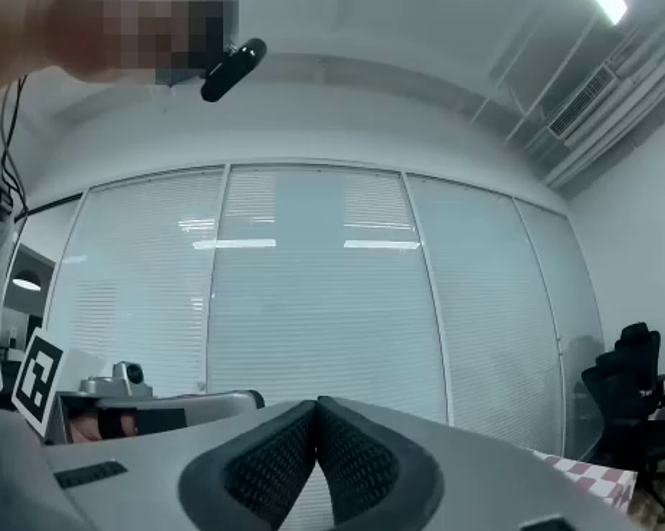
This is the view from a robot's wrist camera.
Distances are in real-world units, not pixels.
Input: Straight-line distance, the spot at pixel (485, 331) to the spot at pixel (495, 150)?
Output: That's roughly 1.93 metres.
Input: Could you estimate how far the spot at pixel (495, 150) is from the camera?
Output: Close to 1.83 metres.
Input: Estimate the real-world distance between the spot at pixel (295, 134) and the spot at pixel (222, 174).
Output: Straight line: 0.57 metres.
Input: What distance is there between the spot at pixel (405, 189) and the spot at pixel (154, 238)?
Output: 1.47 metres or so.
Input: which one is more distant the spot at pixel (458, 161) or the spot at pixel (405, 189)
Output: The spot at pixel (458, 161).
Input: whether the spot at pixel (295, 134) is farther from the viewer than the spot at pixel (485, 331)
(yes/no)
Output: yes
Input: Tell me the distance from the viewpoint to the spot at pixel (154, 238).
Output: Maybe 0.93 metres.
